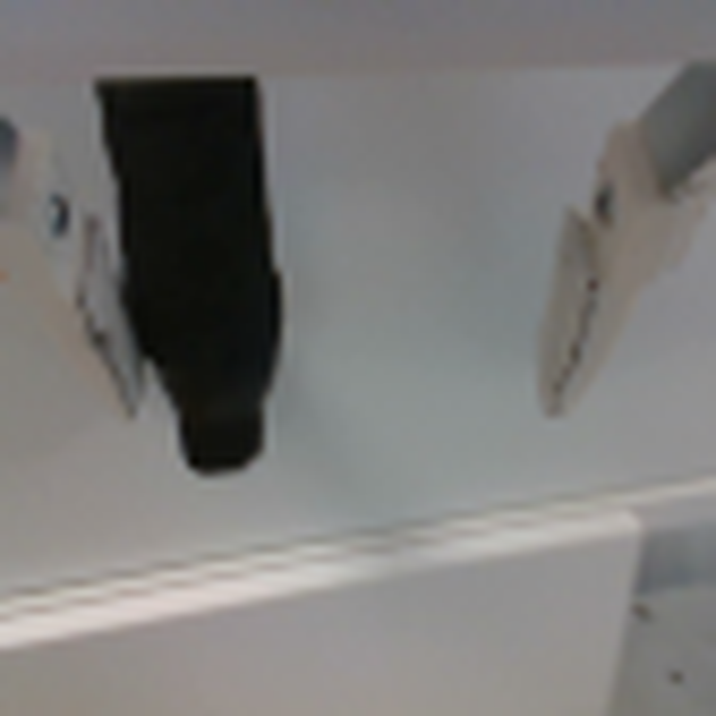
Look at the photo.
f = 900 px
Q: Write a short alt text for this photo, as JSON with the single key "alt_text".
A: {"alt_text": "Blurry view from a robot gripper of a black shape with a narrower rounded end, against pale grey and white surfaces."}
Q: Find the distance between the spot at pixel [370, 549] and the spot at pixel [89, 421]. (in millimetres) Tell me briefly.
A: Estimated: 117 mm.
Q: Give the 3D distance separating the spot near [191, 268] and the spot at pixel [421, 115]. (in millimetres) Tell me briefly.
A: Looks like 105 mm.
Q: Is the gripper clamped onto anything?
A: No, its two jaws are wide apart and nothing is clamped between them.
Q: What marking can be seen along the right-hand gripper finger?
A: A thin, dark, uneven line runs along it.
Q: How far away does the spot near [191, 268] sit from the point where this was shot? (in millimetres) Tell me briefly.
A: That's 178 mm.
